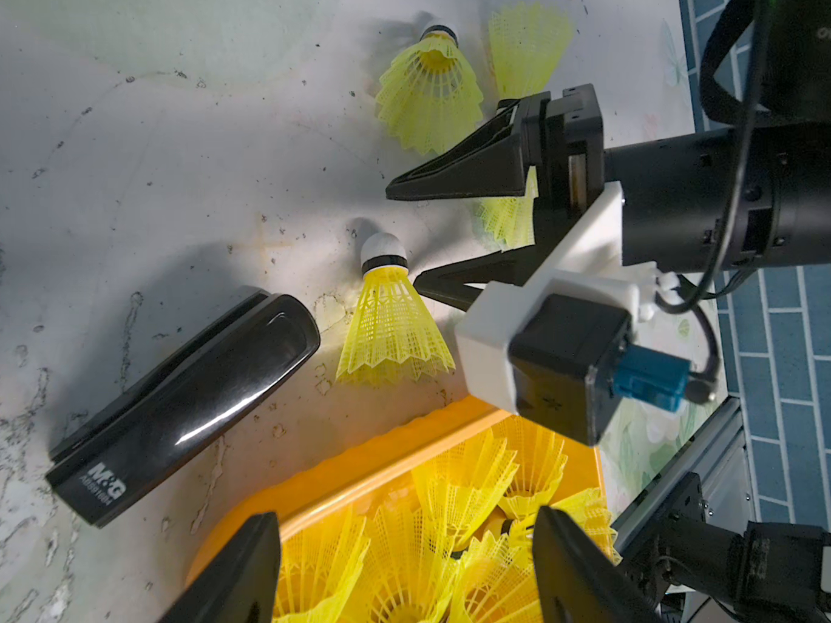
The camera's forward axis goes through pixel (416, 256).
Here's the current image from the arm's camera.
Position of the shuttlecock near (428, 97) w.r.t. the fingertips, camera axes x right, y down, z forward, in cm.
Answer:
(1.4, -16.3, 16.7)
